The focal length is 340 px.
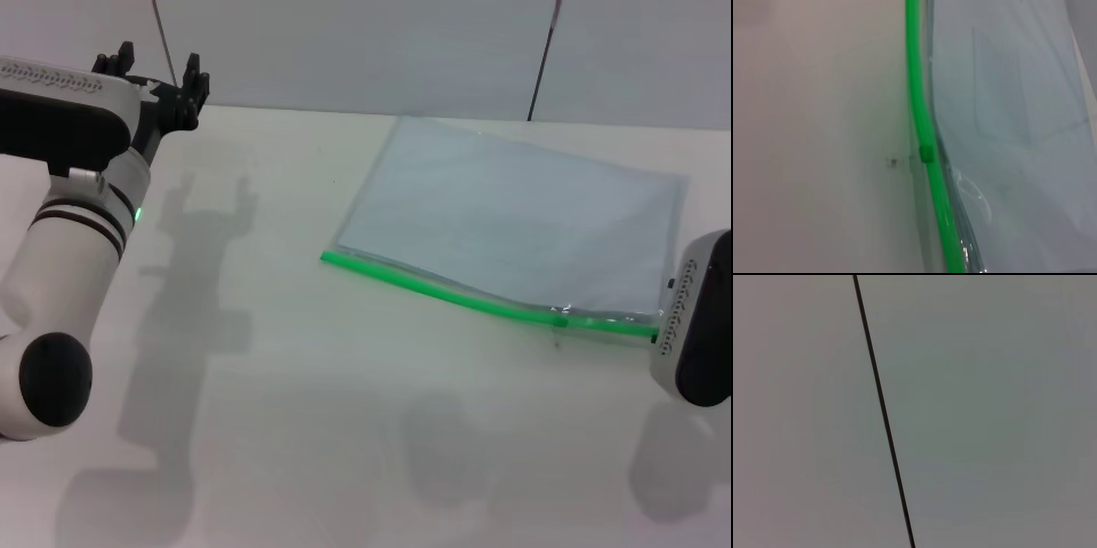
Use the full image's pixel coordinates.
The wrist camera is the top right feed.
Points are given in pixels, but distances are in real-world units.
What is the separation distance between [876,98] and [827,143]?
43 millimetres

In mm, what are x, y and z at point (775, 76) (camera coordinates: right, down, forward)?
(-73, -31, 177)

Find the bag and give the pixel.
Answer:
(1017,142)

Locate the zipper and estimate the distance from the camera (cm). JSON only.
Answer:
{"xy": [918, 108], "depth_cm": 22.6}

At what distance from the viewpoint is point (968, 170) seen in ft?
0.780

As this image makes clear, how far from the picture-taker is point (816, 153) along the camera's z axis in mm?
179

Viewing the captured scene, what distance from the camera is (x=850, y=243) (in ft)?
0.581

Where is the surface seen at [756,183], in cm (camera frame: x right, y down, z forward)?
(-7.4, 2.1, 15.9)

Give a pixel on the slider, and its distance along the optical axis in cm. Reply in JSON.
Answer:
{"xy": [926, 153], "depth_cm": 22.0}

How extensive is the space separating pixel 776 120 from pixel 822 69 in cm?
4.0

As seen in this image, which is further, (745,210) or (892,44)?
(892,44)

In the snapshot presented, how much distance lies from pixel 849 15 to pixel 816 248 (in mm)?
137

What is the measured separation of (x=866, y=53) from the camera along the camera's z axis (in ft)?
0.699

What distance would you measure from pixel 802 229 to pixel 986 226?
0.123 metres

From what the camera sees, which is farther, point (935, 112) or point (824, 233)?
point (935, 112)

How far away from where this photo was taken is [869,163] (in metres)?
0.195

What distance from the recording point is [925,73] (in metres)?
0.238

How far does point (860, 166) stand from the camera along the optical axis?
0.627ft

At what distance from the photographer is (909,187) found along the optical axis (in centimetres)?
20.6
